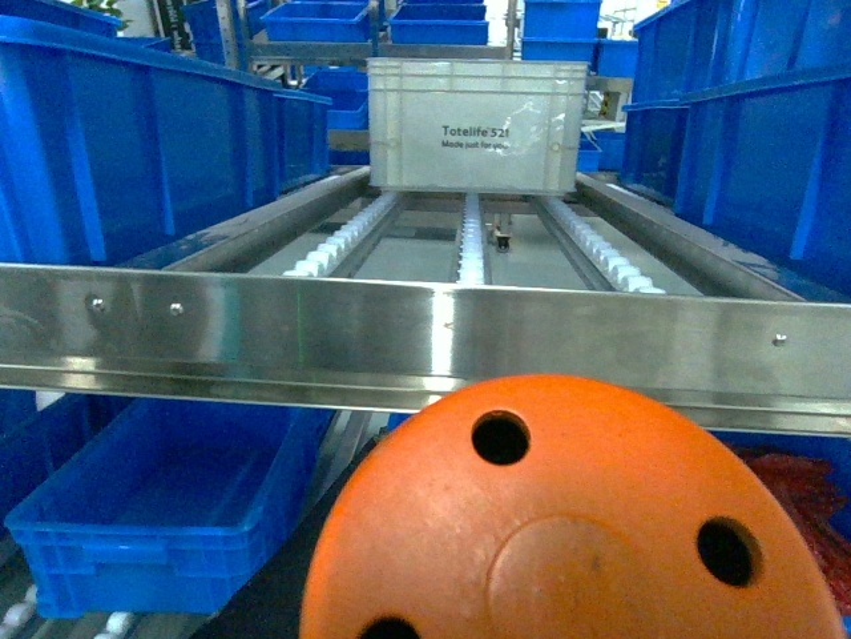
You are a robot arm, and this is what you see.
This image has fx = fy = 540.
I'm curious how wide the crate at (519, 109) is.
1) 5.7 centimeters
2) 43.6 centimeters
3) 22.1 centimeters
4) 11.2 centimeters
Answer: 3
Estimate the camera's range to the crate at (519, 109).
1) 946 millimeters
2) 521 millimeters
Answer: 1
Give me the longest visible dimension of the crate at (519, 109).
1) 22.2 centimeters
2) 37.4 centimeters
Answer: 2
